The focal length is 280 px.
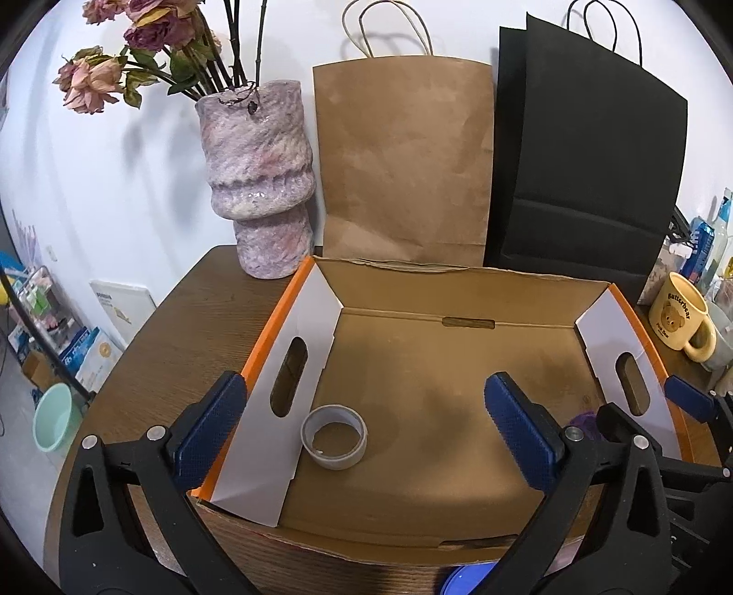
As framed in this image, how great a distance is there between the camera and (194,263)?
1.670ft

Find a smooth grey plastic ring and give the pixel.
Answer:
(333, 437)

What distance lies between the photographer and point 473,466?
166 mm

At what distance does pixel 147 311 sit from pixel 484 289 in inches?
33.82

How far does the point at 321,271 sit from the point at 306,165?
0.129 m

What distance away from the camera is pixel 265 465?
144 mm

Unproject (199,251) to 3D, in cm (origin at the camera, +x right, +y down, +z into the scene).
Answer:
(-32.7, -7.6, 48.7)

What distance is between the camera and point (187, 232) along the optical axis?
46.1cm

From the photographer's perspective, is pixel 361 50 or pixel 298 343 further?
pixel 361 50

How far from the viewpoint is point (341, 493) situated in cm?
15.6

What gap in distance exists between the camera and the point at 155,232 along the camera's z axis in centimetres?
47.5

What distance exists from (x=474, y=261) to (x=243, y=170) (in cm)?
27.8

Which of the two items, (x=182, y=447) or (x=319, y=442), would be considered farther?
(x=319, y=442)

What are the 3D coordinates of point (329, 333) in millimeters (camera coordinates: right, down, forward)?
(-33, 40, 259)

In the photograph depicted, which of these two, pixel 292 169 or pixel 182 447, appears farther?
pixel 292 169

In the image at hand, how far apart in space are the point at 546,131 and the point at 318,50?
28.1 centimetres

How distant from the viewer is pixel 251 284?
347 mm

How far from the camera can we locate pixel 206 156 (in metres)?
0.251
